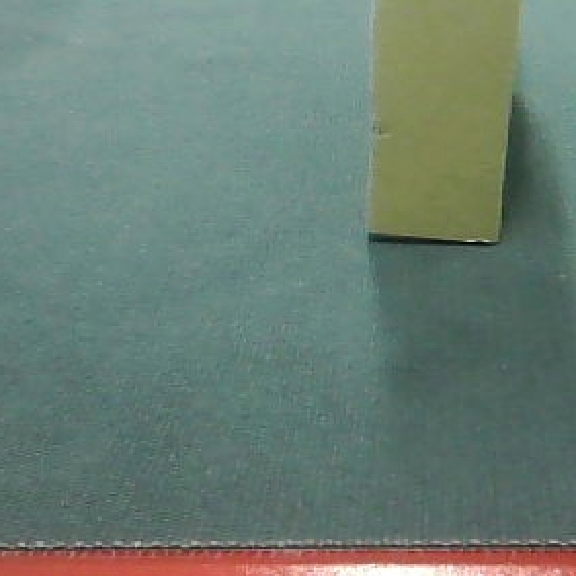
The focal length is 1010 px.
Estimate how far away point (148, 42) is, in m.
0.742
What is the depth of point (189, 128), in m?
0.574
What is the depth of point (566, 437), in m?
0.299
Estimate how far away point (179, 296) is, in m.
0.387
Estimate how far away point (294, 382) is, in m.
0.330
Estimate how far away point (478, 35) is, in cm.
37.3
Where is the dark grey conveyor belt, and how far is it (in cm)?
(64, 162), 52.5 cm
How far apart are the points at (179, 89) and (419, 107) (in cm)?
29.8
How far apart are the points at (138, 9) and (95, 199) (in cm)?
38.9
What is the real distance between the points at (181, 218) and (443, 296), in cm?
14.0
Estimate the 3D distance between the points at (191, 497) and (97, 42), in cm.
53.8
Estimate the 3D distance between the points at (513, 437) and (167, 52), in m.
0.499
